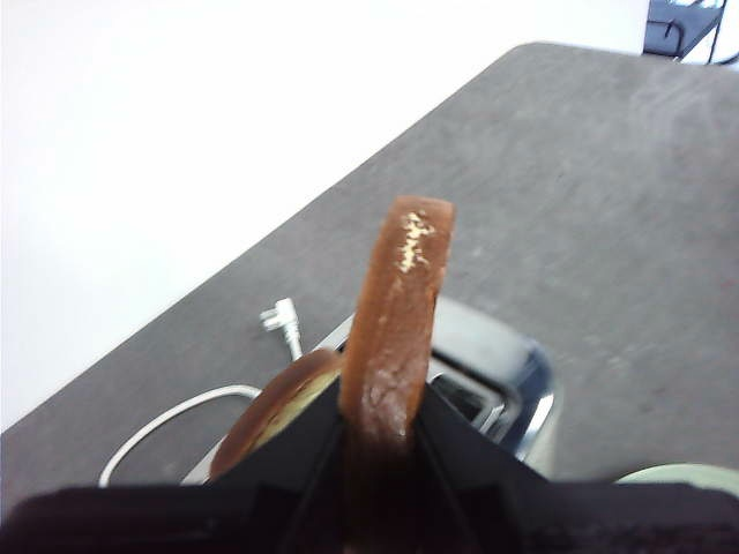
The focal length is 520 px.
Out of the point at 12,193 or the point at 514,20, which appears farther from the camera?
the point at 514,20

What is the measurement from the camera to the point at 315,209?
0.80 meters

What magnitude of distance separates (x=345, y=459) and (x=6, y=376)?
62.2 centimetres

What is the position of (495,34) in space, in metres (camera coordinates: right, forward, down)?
(0.225, 1.006, -0.466)

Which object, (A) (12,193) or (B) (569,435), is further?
(A) (12,193)

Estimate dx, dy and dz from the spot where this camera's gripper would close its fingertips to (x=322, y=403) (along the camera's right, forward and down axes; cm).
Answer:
(-1.1, -2.5, -0.1)

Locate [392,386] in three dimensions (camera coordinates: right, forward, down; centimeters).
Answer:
(0.3, 9.6, 2.0)

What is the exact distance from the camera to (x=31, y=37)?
18.77 inches

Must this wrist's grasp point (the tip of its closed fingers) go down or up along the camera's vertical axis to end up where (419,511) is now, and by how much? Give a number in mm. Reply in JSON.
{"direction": "down", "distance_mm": 18}

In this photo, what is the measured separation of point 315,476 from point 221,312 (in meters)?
0.63

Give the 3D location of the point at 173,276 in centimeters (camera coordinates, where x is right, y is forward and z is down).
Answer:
(-26.7, 68.7, -0.2)

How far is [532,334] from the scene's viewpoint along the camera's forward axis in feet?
1.83

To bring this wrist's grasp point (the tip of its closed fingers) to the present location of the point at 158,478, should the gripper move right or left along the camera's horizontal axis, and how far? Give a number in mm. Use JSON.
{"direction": "left", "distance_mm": 218}

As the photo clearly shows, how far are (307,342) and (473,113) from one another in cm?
52.8

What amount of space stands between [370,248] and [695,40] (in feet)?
5.77

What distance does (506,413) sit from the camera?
0.30 metres

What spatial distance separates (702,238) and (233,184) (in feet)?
1.90

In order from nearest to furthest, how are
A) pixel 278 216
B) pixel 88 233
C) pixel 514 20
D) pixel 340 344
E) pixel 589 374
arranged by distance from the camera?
pixel 340 344, pixel 589 374, pixel 88 233, pixel 278 216, pixel 514 20

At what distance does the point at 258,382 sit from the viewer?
1.915 feet

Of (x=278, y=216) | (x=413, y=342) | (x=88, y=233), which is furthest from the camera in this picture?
(x=278, y=216)

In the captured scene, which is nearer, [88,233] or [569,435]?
[569,435]

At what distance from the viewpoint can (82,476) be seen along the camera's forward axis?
1.779 ft

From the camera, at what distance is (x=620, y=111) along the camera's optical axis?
0.82 meters

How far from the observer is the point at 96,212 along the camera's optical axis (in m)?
0.58

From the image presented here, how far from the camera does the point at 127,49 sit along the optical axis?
1.778 ft

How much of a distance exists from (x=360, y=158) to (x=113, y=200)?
0.40m

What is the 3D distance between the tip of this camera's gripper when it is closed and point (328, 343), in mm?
227
